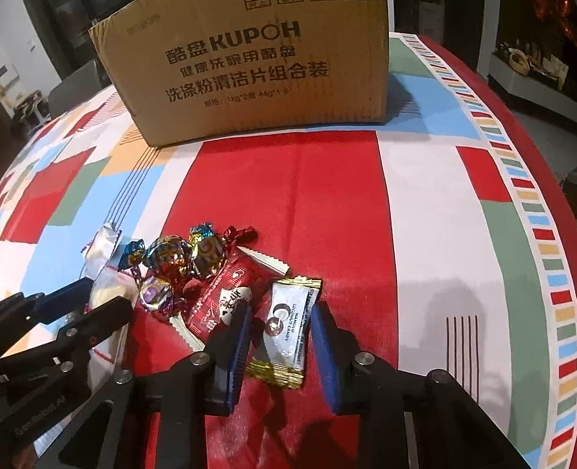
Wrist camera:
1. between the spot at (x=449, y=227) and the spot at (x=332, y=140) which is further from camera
Of the pair the spot at (x=449, y=227) and the spot at (x=332, y=140), the one farther out is the spot at (x=332, y=140).
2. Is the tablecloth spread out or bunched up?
The tablecloth is spread out flat over the table.
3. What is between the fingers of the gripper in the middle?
A small white packet with gold ends
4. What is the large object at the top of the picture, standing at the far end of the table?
It is a brown cardboard box with printed writing on it.
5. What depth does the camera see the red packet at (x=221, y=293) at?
The red packet at (x=221, y=293) sits 12.0 centimetres from the camera.
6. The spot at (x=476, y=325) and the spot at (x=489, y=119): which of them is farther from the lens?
Of the two, the spot at (x=476, y=325) and the spot at (x=489, y=119), the farther is the spot at (x=489, y=119).
